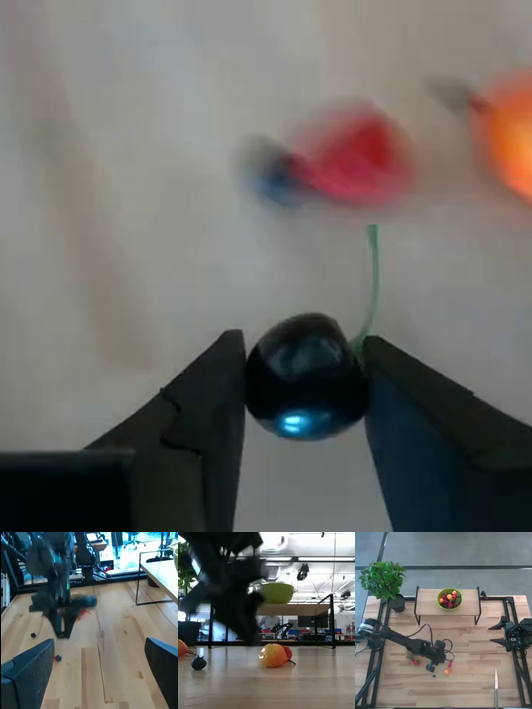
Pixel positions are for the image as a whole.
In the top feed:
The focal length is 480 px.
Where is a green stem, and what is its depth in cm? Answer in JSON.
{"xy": [375, 277], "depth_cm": 13.5}
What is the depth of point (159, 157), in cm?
15.4
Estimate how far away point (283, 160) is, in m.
0.144
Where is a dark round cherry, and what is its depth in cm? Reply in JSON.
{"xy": [302, 375], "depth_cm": 9.2}
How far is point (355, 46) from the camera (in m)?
0.149
